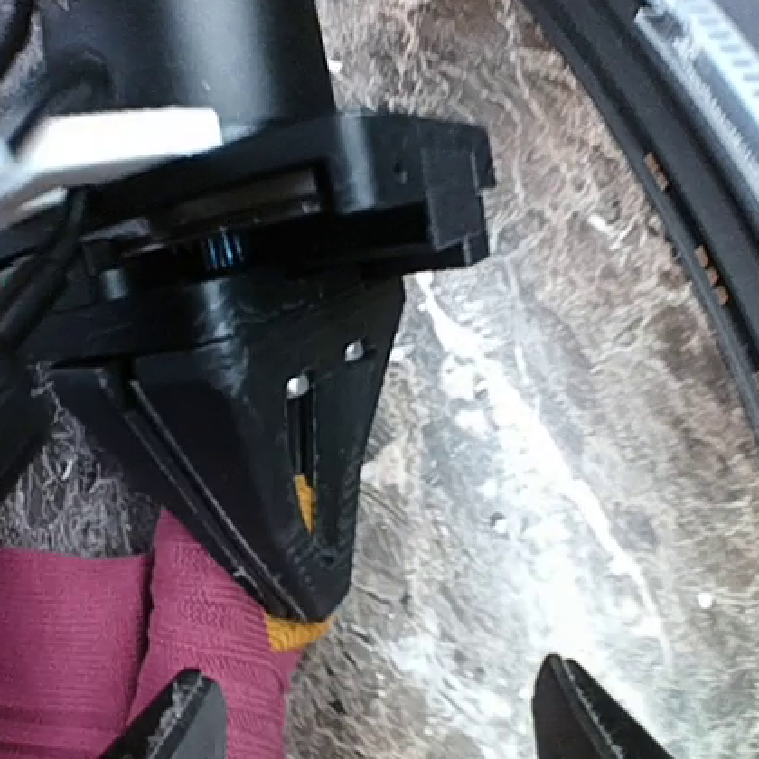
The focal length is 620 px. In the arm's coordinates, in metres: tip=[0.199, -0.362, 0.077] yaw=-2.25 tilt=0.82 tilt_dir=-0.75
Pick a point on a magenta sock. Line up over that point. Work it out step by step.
Magenta sock: pixel (206, 626)
Where the gripper would land: (362, 667)
Error right in the image ≈ -0.036 m
Error up in the image ≈ 0.011 m
Image right, in the arm's axes = (cos(yaw), sin(yaw)) = (cos(-2.25), sin(-2.25)) = (-0.628, -0.778)
Image up, in the arm's axes = (-sin(yaw), cos(yaw)) = (0.778, -0.628)
Move = error right × image right + error up × image up = -0.036 × (-0.628, -0.778) + 0.011 × (0.778, -0.628) = (0.031, 0.021) m
Target = tip + move = (0.199, -0.362) + (0.031, 0.021) = (0.230, -0.341) m
Distance to move = √(0.031² + 0.021²) = 0.037 m
Lined up before the move (within 0.02 m)? 0.037 ≥ 0.02, so no
